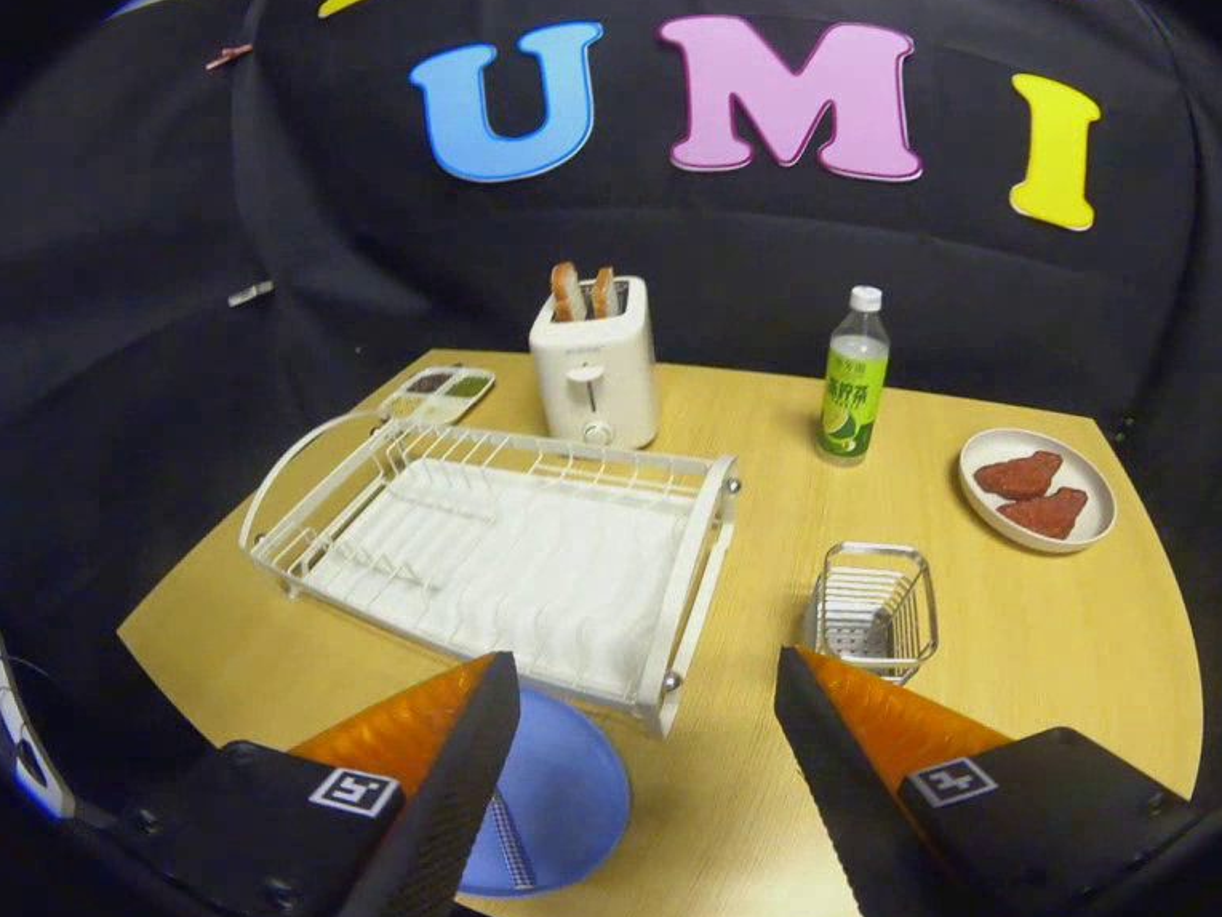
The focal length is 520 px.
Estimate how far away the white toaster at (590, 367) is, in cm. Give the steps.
True size ≈ 11.7 cm
Edge pixels: (538, 374), (654, 359)
Size in the image = √((654 − 538)² + (374 − 359)²) = 117 px
Depth = focal length × true size / size in the image = 520 × 11.7 / 117 = 52.0 cm
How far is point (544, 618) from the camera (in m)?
0.383
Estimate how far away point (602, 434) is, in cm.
54.3
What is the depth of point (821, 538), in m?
0.451
